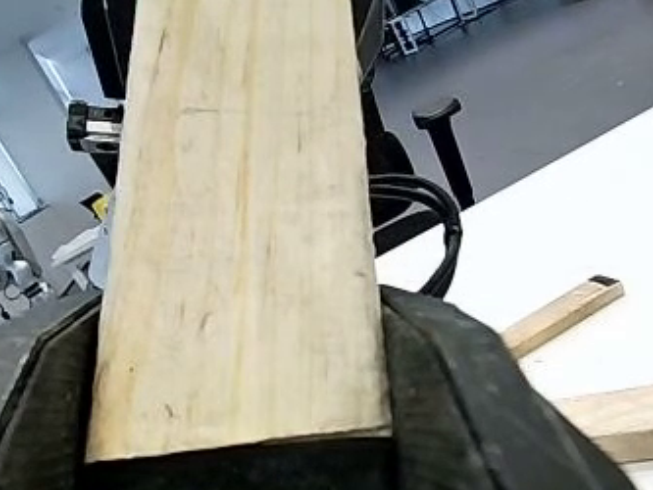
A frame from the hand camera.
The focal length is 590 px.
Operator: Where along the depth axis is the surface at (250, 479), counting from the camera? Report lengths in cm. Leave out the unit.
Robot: 7.4
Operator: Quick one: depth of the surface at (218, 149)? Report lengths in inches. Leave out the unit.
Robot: 3.8
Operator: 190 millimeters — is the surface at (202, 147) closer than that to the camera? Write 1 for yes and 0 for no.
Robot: 1
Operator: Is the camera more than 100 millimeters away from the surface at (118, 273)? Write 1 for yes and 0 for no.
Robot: 0
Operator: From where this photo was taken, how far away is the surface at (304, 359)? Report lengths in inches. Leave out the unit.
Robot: 3.2
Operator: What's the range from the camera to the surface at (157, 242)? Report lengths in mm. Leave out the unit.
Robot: 86
